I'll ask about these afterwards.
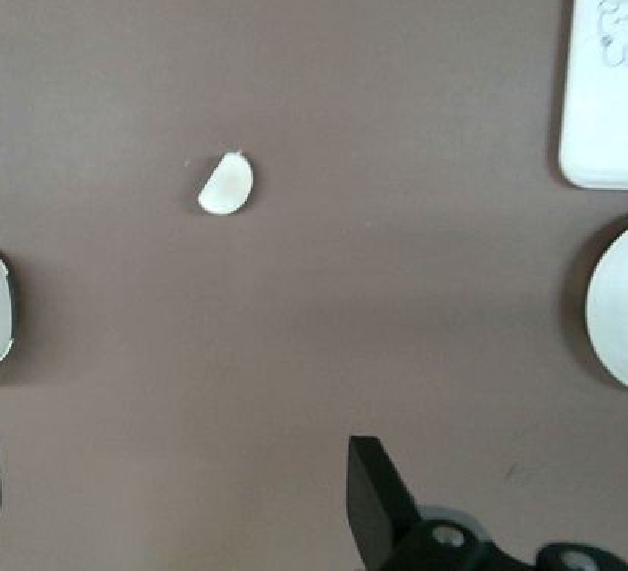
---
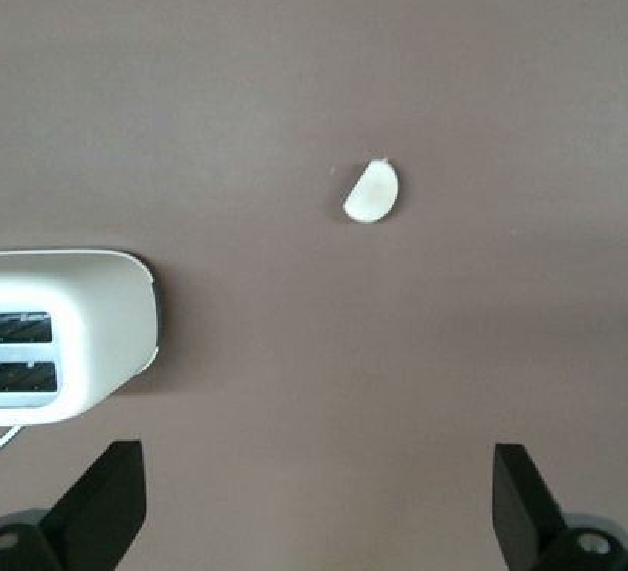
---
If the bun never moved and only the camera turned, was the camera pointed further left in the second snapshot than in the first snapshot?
yes
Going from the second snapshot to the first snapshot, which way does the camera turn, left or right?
right
